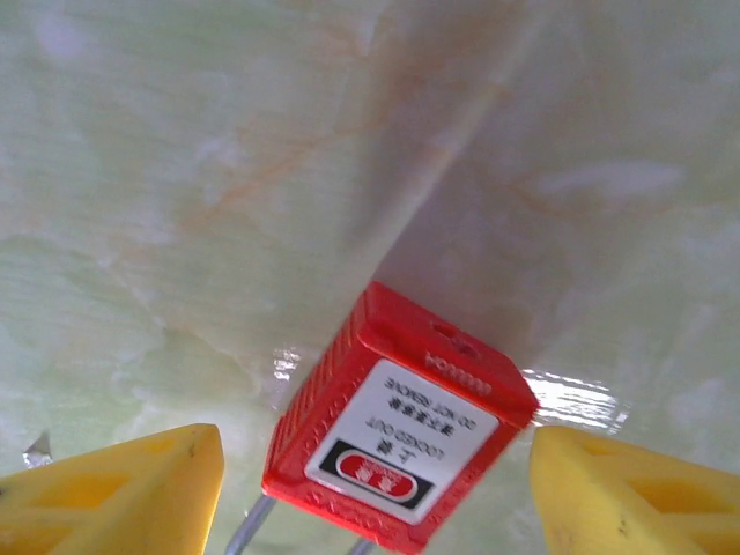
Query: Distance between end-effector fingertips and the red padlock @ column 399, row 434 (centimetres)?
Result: 1.0
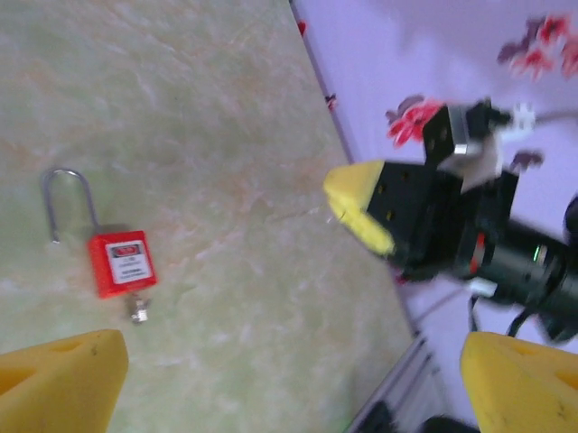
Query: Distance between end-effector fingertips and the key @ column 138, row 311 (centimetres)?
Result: 22.3
